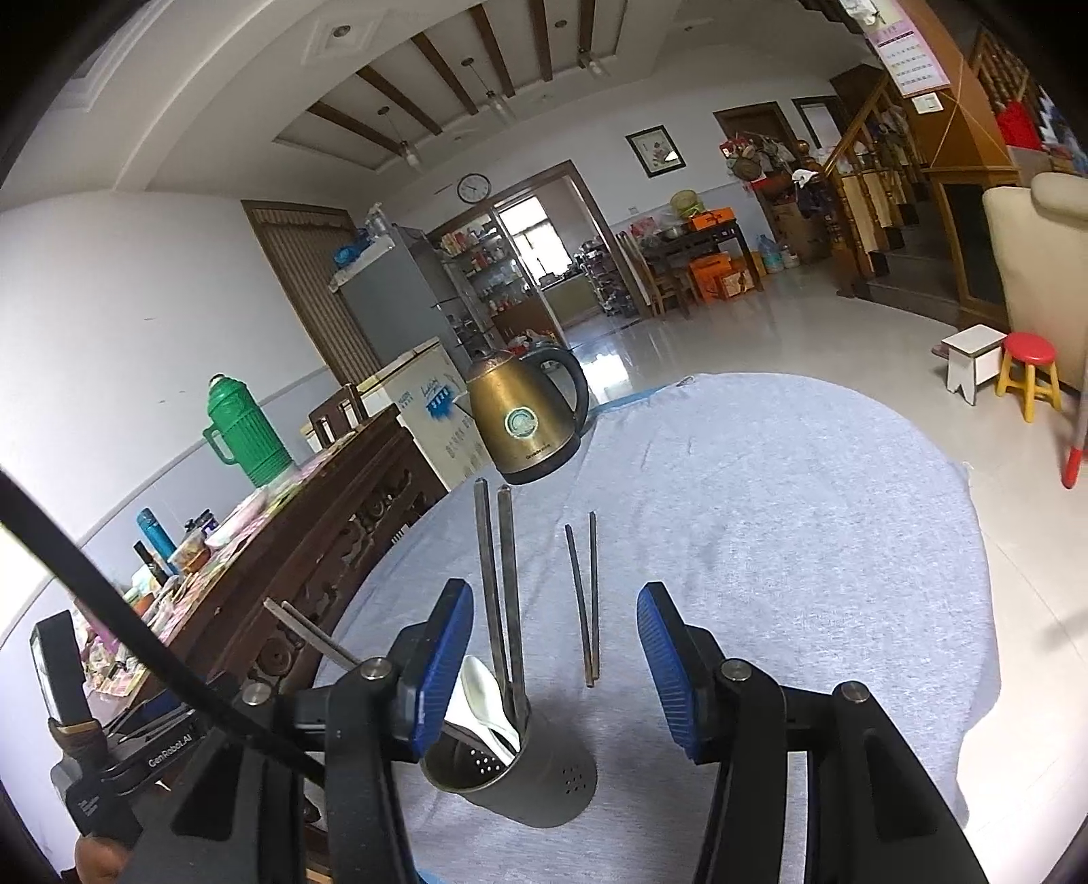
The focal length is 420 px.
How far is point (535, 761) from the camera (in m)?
0.19
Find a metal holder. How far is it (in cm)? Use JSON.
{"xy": [549, 780], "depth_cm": 20.1}
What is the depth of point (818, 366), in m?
1.77
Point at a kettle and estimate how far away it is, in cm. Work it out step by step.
Location: (530, 431)
Opposite edges: (496, 352), (567, 460)
Size in pixels = sqrt((567 - 496)**2 + (460 - 352)**2) = 129 px
Actual size ~ 21.9 cm
Depth = focal length * actual size / size in pixels = 420 * 21.9 / 129 = 71.3 cm
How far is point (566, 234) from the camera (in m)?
4.26
